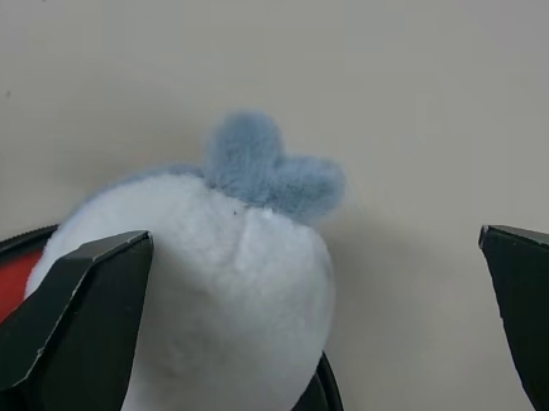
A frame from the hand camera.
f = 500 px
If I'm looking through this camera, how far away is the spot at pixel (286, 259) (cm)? It's about 10.5 cm away.
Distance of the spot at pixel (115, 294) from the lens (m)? About 0.080 m.
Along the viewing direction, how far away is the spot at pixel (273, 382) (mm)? Roughly 105 mm.
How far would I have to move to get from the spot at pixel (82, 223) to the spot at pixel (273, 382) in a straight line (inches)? Roughly 2.1 in in a straight line.
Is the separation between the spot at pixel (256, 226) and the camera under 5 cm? no
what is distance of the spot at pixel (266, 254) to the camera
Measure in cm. I'd estimate 10.3 cm.
